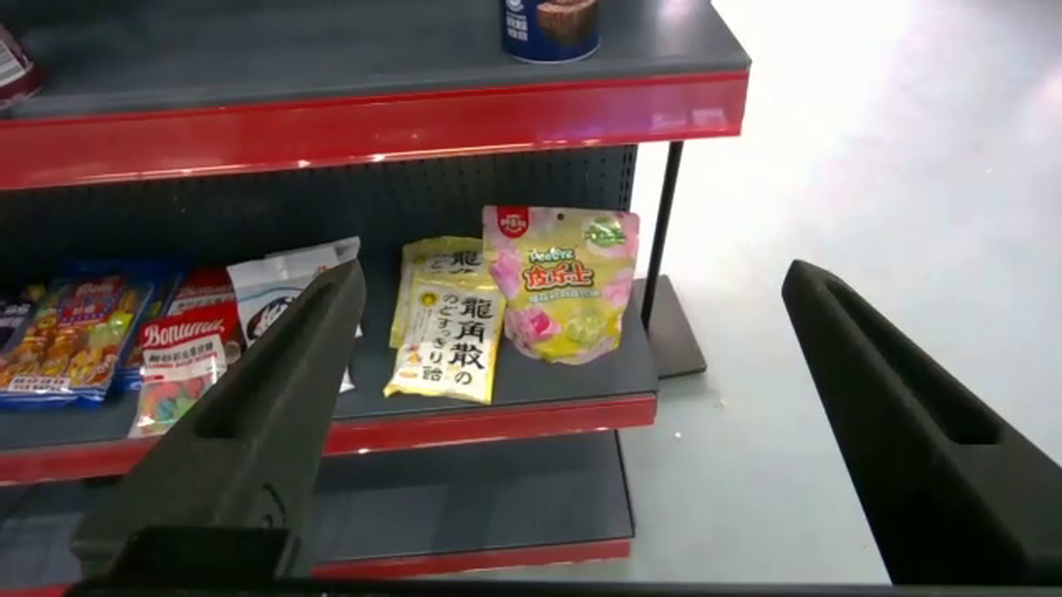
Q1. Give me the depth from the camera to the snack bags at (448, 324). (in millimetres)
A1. About 715 millimetres from the camera.

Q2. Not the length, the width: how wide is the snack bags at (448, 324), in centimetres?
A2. About 11.8 centimetres.

